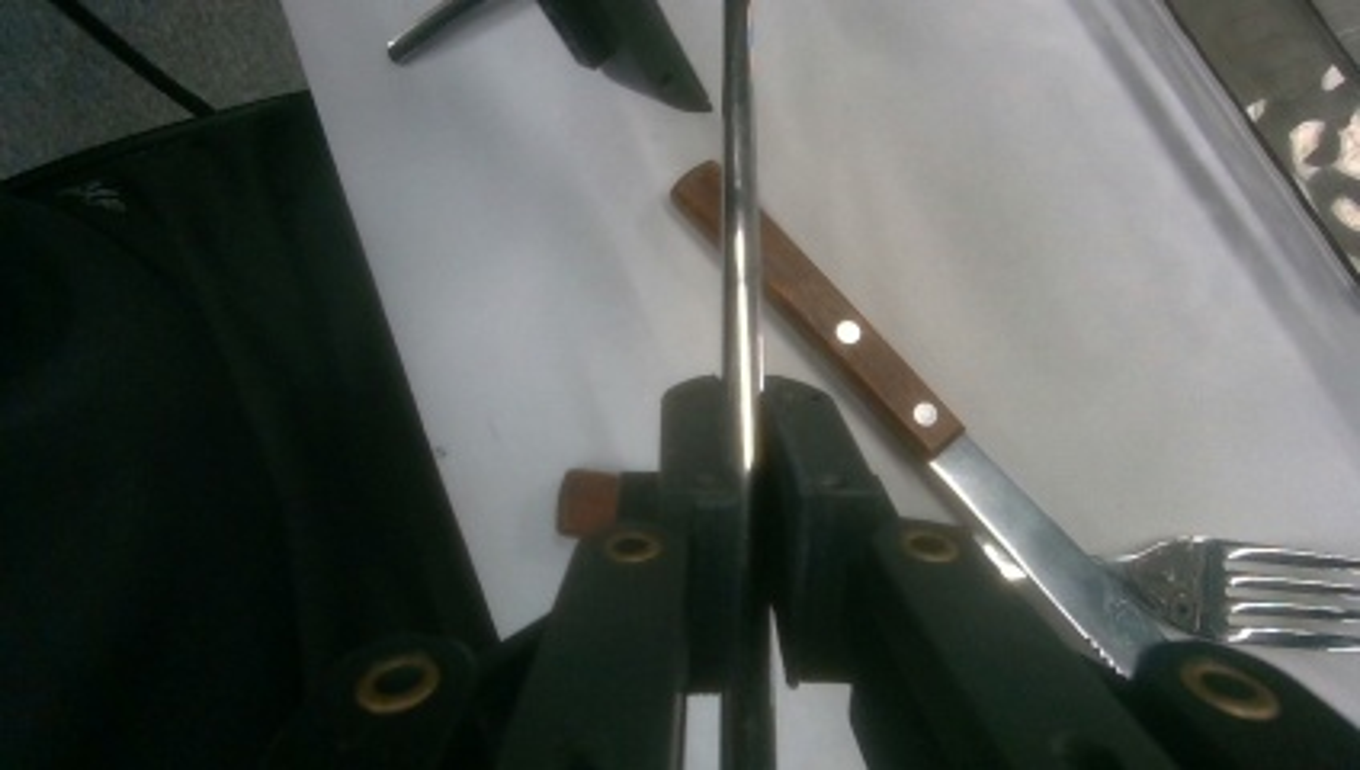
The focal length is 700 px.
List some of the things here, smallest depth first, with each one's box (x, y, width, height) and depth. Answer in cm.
black plastic part: [497, 520, 189, 250]; 6.4 cm
black plastic part: [1129, 642, 231, 128]; 6.4 cm
black plastic part: [856, 523, 318, 244]; 6.4 cm
black plastic part: [760, 379, 135, 304]; 9.4 cm
black plastic part: [658, 379, 93, 314]; 10.3 cm
silver metal fork: [1107, 536, 253, 115]; 16.8 cm
wooden handle knife: [670, 160, 292, 299]; 17.8 cm
black fabric: [0, 96, 494, 671]; 20.7 cm

